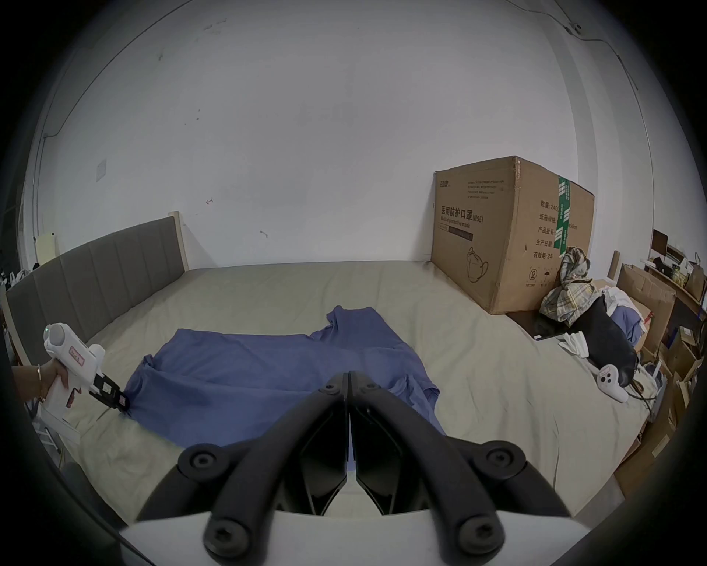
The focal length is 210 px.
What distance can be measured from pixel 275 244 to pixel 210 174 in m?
0.584

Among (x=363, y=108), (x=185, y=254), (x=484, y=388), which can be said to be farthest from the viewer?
(x=185, y=254)

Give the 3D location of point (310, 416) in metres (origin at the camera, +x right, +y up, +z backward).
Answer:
(-0.016, -0.049, -0.067)

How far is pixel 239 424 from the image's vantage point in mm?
261

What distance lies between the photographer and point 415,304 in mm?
652

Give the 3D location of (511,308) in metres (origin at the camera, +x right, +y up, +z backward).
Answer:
(0.535, -0.086, -0.577)

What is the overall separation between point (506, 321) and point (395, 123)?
40.12 inches

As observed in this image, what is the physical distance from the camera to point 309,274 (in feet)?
3.028

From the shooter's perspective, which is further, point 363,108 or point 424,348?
point 363,108

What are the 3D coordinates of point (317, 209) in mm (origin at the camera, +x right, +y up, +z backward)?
(-184, 377, -1022)

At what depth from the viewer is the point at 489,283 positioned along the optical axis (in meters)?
0.601

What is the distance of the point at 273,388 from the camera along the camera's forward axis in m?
0.345

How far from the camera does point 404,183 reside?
984mm

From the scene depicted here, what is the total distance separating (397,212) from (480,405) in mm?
956

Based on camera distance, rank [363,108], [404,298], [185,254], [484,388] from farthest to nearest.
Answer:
[185,254]
[363,108]
[404,298]
[484,388]

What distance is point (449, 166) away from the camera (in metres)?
0.943

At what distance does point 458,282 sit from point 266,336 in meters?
0.749

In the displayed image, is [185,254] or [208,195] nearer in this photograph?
[208,195]

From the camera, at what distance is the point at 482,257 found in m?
0.639

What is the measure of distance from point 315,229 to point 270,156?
46.5 cm

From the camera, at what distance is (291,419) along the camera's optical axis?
0.209 ft

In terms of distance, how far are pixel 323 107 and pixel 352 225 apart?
0.661 m

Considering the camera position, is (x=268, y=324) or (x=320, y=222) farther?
(x=320, y=222)
